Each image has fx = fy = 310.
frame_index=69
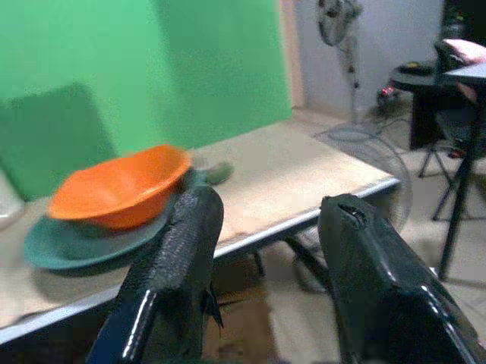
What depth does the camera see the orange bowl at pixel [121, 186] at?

0.481 meters

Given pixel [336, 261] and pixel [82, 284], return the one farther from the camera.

pixel [82, 284]

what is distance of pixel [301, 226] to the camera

0.356 meters

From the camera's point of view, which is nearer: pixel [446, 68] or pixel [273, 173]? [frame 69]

pixel [273, 173]

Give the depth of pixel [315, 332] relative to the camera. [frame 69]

0.929 meters

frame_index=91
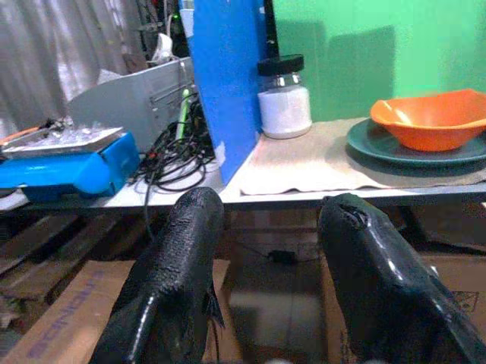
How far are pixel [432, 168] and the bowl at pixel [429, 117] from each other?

0.158 meters

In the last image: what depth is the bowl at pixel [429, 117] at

0.541 meters

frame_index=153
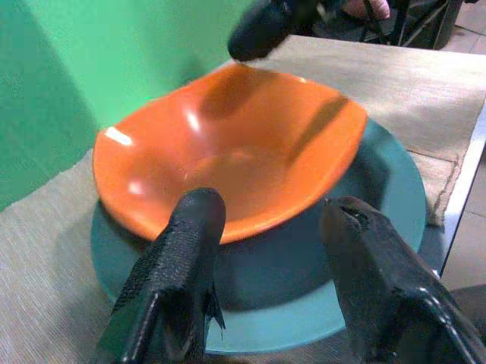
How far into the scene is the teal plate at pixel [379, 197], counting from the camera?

0.219 meters

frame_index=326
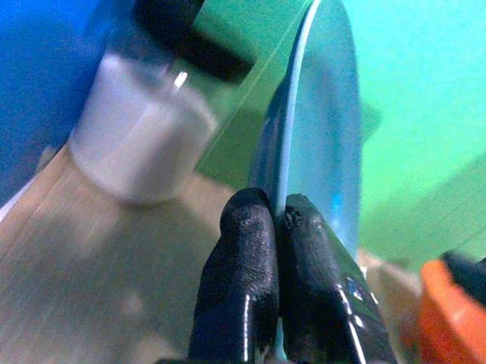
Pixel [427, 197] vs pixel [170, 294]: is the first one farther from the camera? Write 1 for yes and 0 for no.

1

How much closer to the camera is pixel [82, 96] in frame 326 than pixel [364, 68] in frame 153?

0.160 meters

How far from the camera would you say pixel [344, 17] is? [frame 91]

0.612 meters

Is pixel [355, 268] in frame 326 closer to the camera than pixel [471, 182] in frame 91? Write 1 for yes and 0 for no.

1

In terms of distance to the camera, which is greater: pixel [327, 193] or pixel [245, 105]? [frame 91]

pixel [245, 105]

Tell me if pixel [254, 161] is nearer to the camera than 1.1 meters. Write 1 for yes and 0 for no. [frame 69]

1

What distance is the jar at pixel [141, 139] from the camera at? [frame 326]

0.229 meters

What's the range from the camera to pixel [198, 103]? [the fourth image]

0.229 meters

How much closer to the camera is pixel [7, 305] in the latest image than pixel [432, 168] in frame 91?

0.256 meters

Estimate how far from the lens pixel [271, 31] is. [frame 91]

0.682 meters

